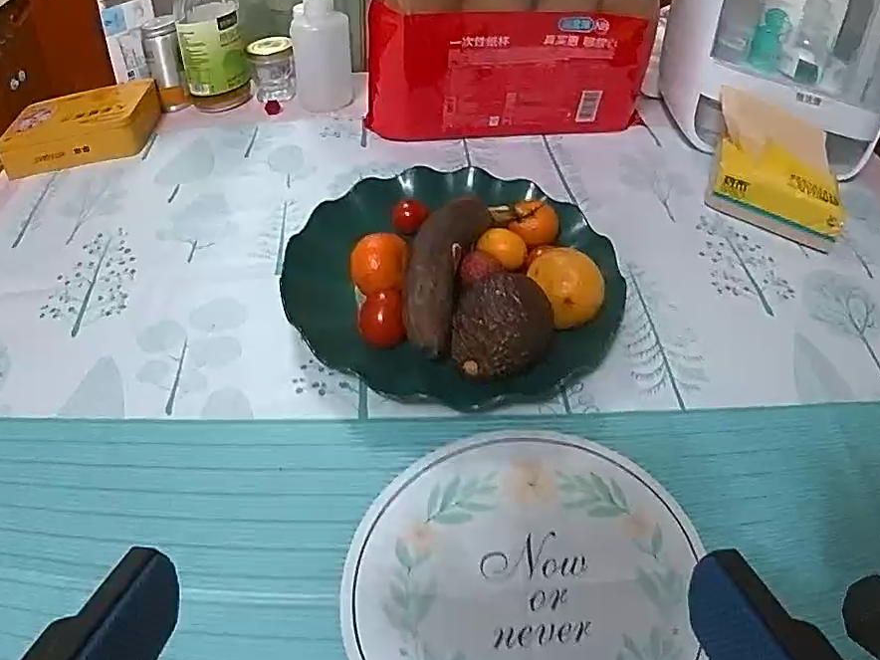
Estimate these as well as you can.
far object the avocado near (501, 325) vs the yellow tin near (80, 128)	yellow tin
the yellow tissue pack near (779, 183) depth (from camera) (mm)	473
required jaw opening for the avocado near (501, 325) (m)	0.062
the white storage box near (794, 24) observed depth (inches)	20.0
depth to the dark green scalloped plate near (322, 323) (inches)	15.9
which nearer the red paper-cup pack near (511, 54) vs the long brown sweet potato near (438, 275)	long brown sweet potato
